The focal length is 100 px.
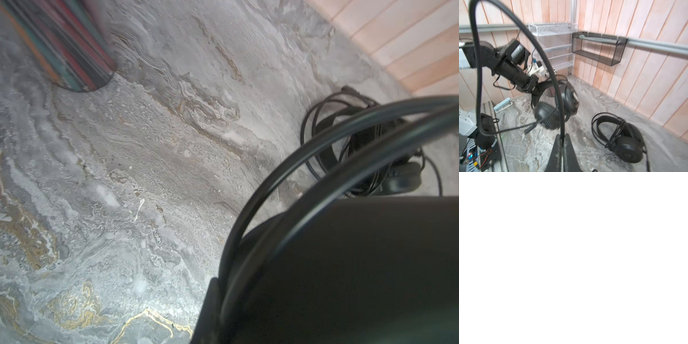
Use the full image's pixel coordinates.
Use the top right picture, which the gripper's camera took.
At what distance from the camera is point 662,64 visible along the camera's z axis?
21.40 inches

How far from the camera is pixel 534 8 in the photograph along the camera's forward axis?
1.914 ft

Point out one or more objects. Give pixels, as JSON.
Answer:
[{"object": "cable", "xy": [479, 71]}]

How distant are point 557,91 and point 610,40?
0.563 meters

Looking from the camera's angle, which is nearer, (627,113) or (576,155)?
(576,155)

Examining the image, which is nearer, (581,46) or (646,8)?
(646,8)

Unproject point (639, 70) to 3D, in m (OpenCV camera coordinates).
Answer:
(0.383, -0.086, 0.619)

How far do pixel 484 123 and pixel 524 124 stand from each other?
0.636 feet

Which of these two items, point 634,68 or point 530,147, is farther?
point 634,68

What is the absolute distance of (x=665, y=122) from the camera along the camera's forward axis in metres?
0.610

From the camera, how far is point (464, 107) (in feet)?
1.732

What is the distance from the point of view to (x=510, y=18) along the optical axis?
6.2 centimetres

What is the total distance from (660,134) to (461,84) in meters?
1.113

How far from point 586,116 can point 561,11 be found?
2.401 feet

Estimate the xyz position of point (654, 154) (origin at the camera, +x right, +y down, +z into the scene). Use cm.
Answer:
(35.0, 28.1, 47.6)

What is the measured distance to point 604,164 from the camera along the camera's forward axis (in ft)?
1.373

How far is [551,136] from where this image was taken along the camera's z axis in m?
0.479

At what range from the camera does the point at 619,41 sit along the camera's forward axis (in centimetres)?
52.2
